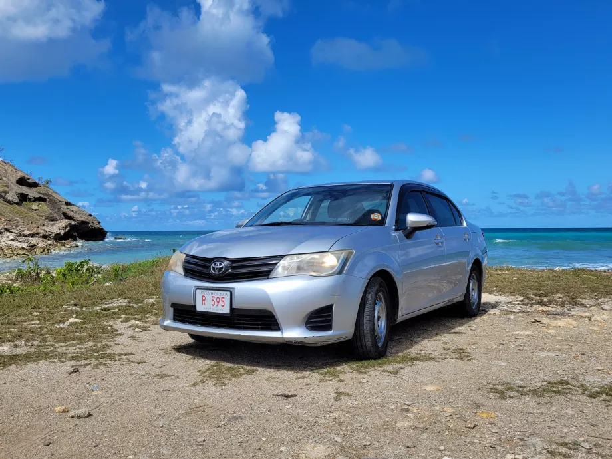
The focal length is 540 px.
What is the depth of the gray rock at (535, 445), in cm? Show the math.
Edges: (526, 441), (544, 447)
True size ~ 10.3 cm
Apparent size = sqrt((544 - 526)**2 + (447 - 441)**2) = 19 px
Depth = focal length * true size / apparent size = 540 * 10.3 / 19 = 292.7 cm
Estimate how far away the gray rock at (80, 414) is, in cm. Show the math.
Edges: (69, 415), (91, 412)
True size ~ 14.0 cm
Apparent size = sqrt((91 - 69)**2 + (415 - 412)**2) = 22 px
Depth = focal length * true size / apparent size = 540 * 14.0 / 22 = 343.6 cm
